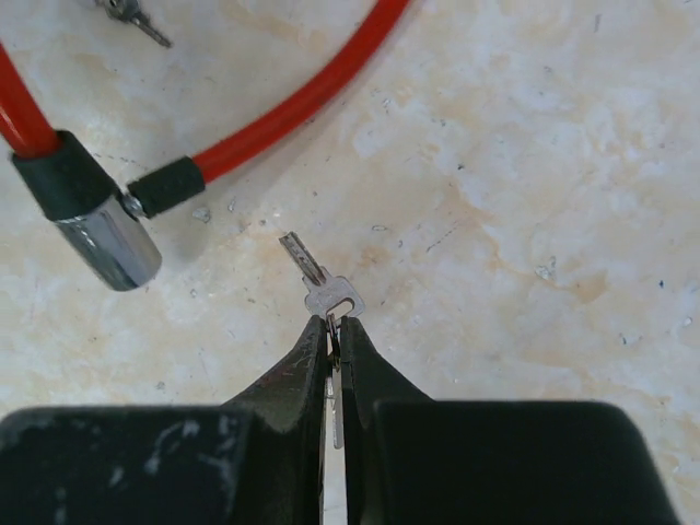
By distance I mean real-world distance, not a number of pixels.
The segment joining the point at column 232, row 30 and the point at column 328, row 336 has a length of 0.152 m.
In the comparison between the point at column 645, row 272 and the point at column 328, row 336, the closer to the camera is the point at column 328, row 336.
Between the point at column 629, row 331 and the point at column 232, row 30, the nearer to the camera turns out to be the point at column 232, row 30.
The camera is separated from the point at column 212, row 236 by 0.206 m.
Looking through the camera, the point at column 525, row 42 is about 0.198 m away.
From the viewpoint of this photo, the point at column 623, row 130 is 0.206 m away.
